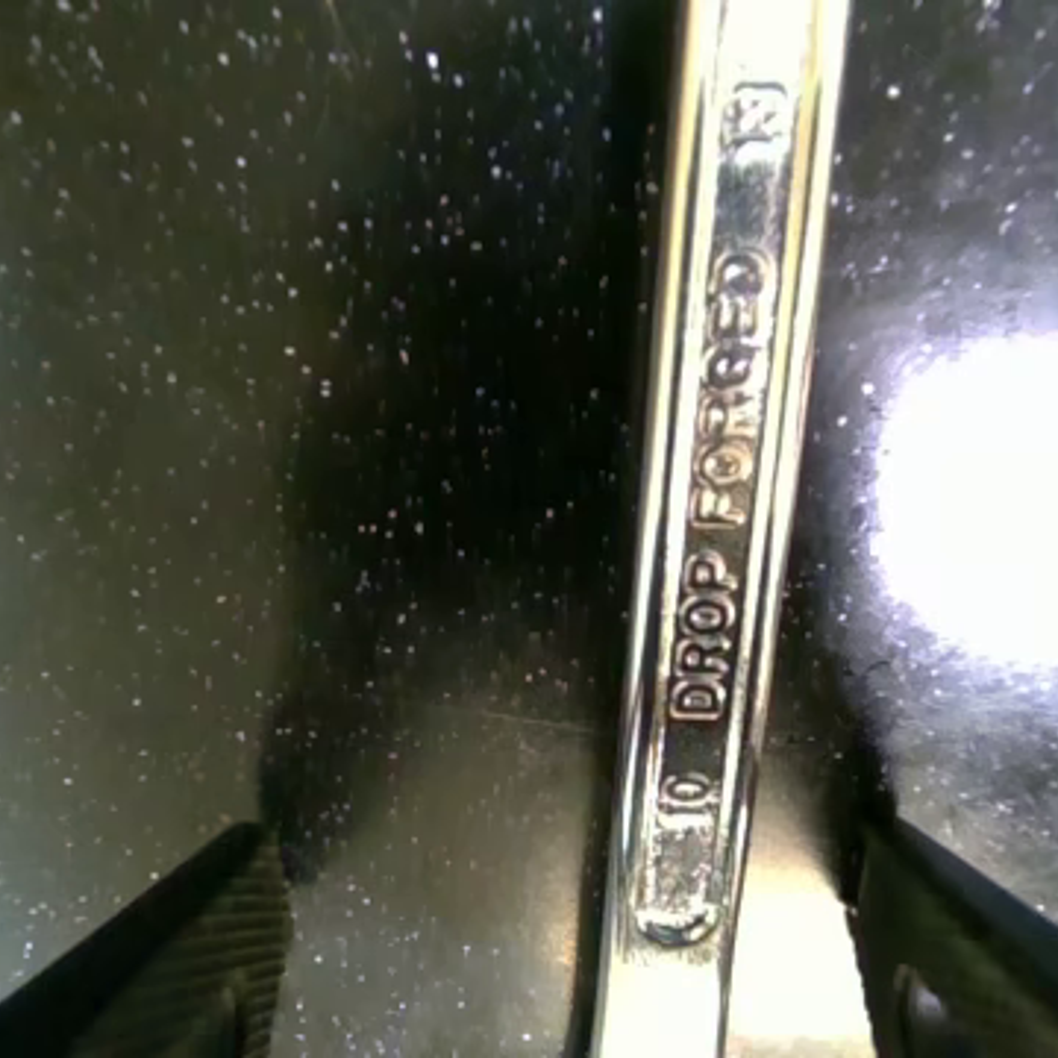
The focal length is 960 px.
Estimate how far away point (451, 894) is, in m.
0.104
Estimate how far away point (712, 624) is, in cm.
7.6
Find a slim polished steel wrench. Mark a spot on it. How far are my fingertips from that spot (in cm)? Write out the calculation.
Where the fingertips would meet: pixel (547, 884), depth ≈ 9.6 cm
Slim polished steel wrench: pixel (762, 45), depth ≈ 6.4 cm
Forward = object depth − fingertip depth = 6.4 − 9.6 = -3.2 cm
Right of the fingertips ≈ 1.4 cm
Down from the fingertips ≈ -6.9 cm
Total distance = √(forward² + right² + down²) = √((-3.2)² + 1.4² + (-6.9)²) = 7.7 cm
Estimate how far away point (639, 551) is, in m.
0.076
